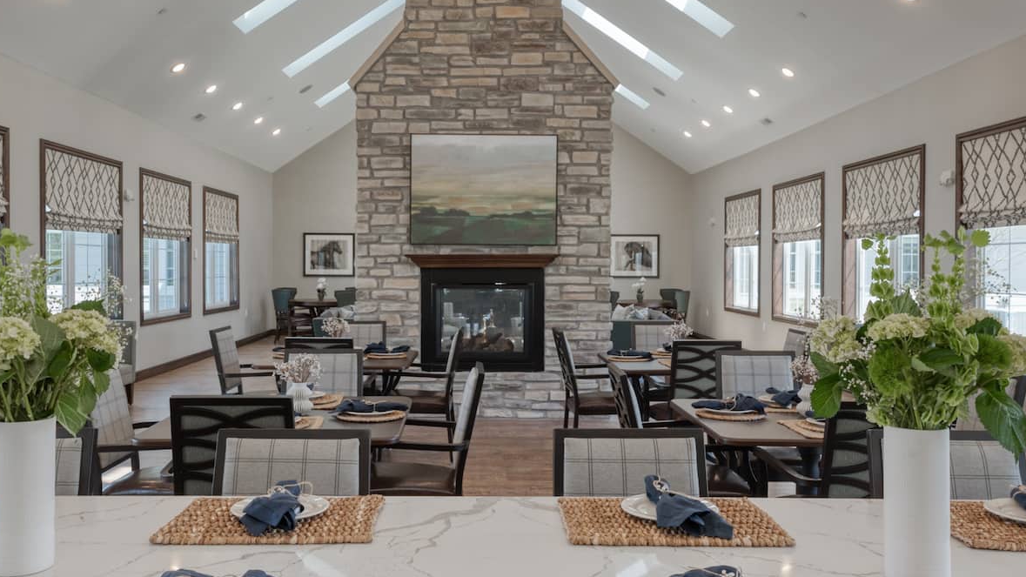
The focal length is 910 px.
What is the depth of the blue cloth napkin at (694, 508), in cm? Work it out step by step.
Edge pixels: (645, 491), (731, 538)
True span ~ 19.2 cm
Span in the image = sqrt((731 - 645)**2 + (538 - 491)**2) = 98 px
Depth = focal length * true span / span in the image = 910 * 19.2 / 98 = 178.3 cm
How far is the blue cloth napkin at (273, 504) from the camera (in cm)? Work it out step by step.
Edge pixels: (243, 508), (303, 508)
True span ~ 11.9 cm
Span in the image = 303 - 243 = 60 px
Depth = focal length * true span / span in the image = 910 * 11.9 / 60 = 180.5 cm
